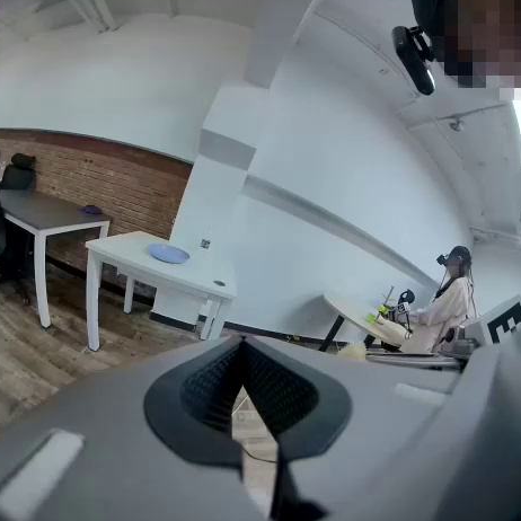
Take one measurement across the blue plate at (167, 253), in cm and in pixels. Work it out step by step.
Actual span ≈ 23.8 cm
Opposite edges: (148, 249), (188, 257)
Span in the image = sqrt((188 - 148)^2 + (257 - 249)^2) = 41 px
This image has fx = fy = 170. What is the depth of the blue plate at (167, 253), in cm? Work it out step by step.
Distance = focal length * actual span / span in the image = 170 * 23.8 / 41 = 98.7 cm
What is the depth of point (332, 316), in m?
1.917
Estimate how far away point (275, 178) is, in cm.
132.3
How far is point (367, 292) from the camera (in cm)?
192.8
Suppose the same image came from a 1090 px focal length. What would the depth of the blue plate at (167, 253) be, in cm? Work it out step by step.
Distance = focal length * actual span / span in the image = 1090 * 23.8 / 41 = 632.7 cm
